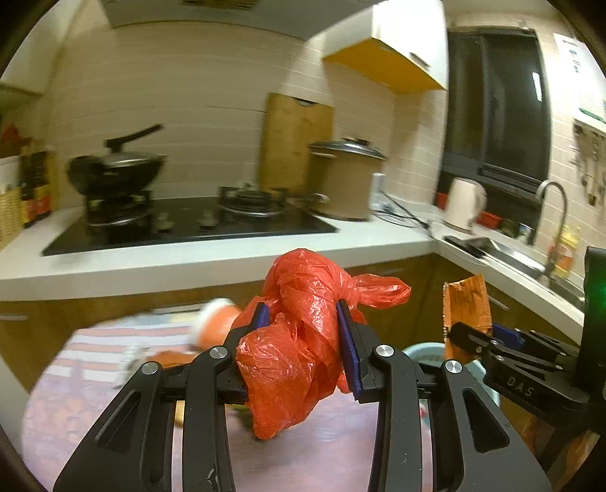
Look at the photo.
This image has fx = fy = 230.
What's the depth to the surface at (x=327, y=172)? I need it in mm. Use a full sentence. In camera coordinates, the surface at (x=327, y=172) has a depth of 655 mm.
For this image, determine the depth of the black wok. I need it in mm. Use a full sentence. The camera's distance to the black wok comes out to 350 mm.
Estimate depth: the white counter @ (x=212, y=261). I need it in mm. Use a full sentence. The range from the camera to the white counter @ (x=212, y=261) is 360 mm.
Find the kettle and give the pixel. (x=464, y=204)
